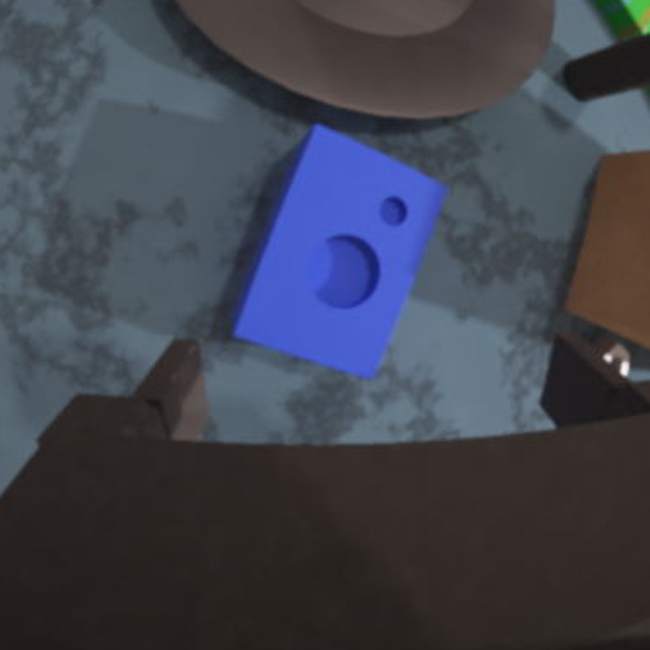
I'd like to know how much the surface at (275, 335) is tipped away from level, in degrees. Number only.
0
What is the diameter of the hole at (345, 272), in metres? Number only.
0.03
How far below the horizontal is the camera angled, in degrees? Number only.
71
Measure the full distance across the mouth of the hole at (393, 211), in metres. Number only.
0.01
